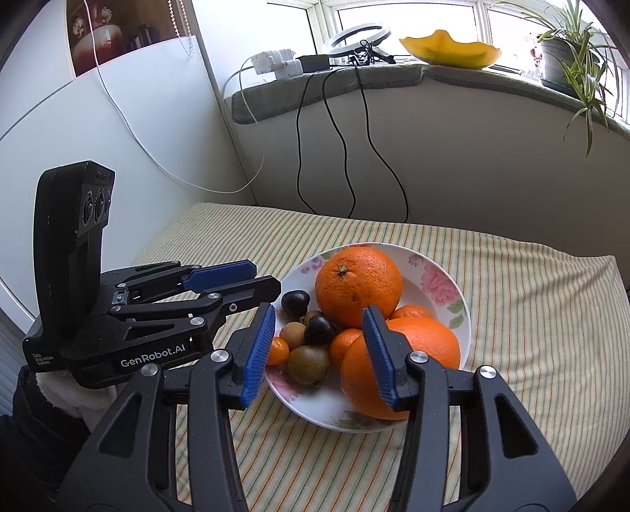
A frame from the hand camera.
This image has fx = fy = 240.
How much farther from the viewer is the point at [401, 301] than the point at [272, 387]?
57 mm

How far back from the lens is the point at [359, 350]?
129 mm

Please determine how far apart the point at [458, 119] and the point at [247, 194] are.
559 mm

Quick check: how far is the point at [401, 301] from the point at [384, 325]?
130 mm

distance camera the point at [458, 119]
300 mm

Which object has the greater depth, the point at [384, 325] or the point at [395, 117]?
the point at [395, 117]

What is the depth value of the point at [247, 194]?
660 mm

